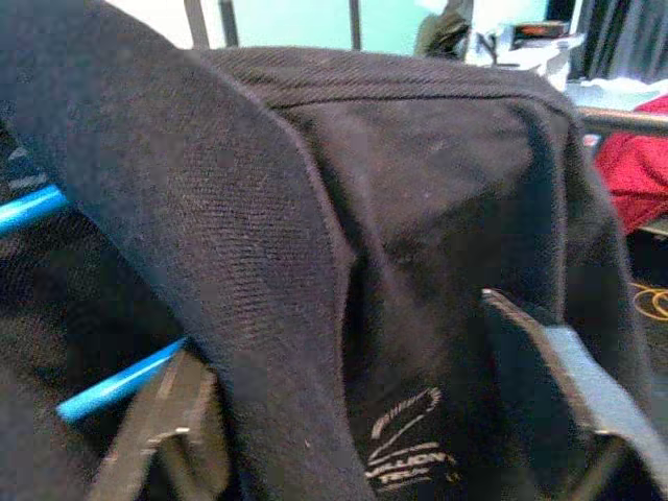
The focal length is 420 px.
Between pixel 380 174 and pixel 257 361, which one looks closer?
pixel 257 361

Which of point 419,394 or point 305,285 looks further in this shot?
point 419,394

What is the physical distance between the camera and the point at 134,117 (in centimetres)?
7.6

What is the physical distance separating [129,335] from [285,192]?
0.06 metres

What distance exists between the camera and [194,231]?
7.5 centimetres

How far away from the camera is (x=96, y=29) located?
3.25 inches

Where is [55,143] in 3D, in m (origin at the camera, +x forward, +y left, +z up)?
(0.079, 0.052, 0.019)

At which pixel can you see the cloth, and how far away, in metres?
(418, 260), 0.125 metres

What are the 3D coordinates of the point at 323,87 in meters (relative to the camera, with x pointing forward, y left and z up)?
(0.106, 0.002, 0.040)

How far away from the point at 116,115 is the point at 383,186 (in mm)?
64

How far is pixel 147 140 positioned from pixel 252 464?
62 mm

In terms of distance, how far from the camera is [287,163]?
3.41 inches

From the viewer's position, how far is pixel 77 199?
83mm

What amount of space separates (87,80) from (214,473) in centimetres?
7.7

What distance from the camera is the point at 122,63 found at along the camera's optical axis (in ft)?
0.27

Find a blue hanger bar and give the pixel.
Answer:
(114,384)

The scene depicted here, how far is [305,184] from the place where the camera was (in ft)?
0.29

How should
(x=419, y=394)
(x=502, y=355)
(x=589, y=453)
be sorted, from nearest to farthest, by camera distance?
(x=589, y=453) < (x=502, y=355) < (x=419, y=394)

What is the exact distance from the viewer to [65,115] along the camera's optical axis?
7.9 centimetres
